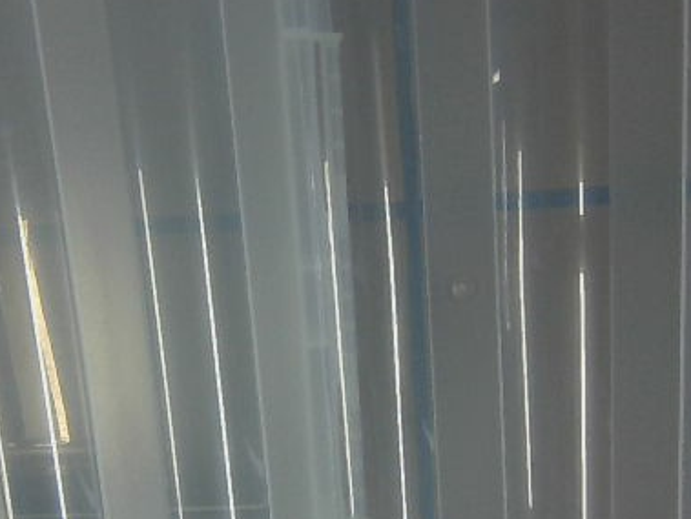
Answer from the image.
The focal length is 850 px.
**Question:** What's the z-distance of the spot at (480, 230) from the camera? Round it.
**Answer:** 0.46 metres

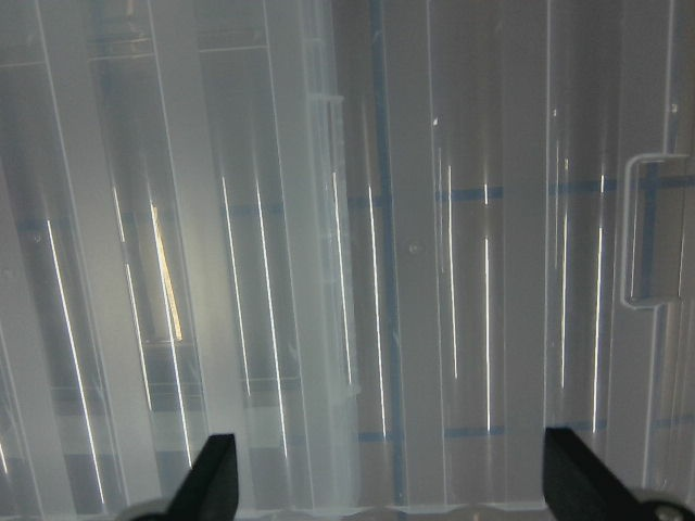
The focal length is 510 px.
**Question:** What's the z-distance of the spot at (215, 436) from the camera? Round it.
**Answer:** 0.15 metres

